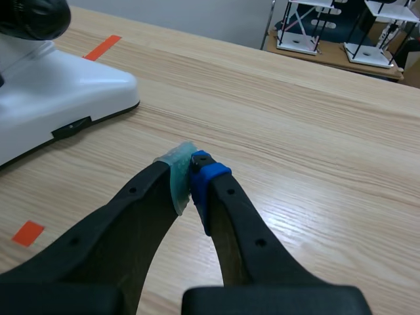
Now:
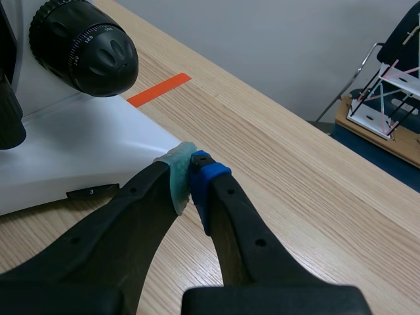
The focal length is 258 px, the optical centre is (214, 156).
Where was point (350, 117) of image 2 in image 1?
[279, 46]
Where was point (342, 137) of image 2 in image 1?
hidden
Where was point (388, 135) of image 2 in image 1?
[315, 50]
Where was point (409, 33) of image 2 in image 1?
out of view
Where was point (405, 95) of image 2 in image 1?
[318, 12]
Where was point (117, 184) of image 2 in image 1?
[89, 117]
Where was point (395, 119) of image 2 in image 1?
[316, 35]
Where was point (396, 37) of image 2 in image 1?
out of view
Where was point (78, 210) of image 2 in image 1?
[65, 147]
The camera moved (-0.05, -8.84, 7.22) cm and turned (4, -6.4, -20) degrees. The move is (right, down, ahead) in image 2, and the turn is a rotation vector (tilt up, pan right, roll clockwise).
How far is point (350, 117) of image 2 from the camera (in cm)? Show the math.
In image 1: (279, 46)
Lens distortion: small
With the camera's turn undone = (279, 46) rotated by (-4, 6.4, 20) degrees = (340, 96)
Parallax in y = 96 - 117 = -21 px
Pixels from centre = 96 - 156 = -60 px
Depth = (focal length * move down - pixels from centre * move ahead) / parallax = (258 * (-8.84) - (-60) * 7.22) / (-21) = (-2280.72 - (-433.2)) / (-21) = -1847.52 / (-21) = 88.0 cm
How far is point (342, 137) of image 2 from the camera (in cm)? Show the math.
In image 1: hidden, so can't triangulate
Depth by eye: about 87.6 cm
